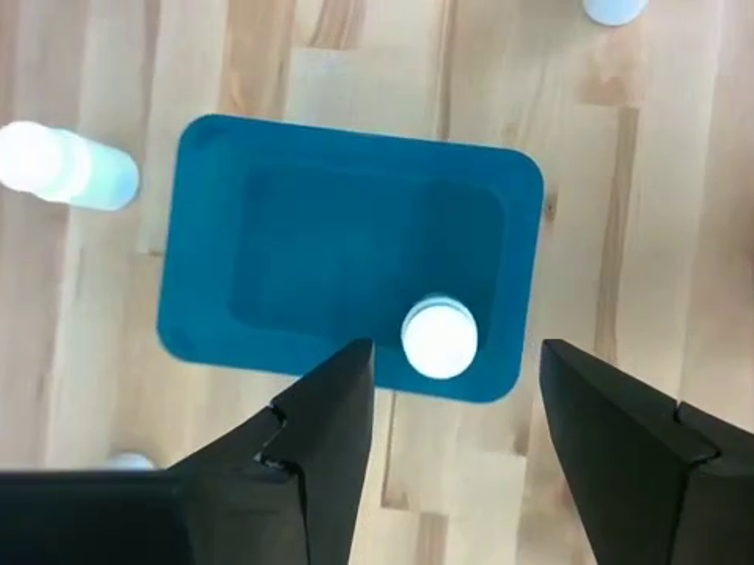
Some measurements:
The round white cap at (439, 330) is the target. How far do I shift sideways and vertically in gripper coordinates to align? 0.1 centimeters to the left, 5.5 centimeters down.
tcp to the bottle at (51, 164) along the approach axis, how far 16.7 centimeters.
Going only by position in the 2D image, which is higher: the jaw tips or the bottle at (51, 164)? The bottle at (51, 164).
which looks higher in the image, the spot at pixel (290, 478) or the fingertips The fingertips.
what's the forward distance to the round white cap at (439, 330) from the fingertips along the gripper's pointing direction 13.1 centimeters.
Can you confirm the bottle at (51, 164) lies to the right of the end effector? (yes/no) No.
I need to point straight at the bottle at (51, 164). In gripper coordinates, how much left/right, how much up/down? 19.9 centimeters to the left, 2.0 centimeters up.
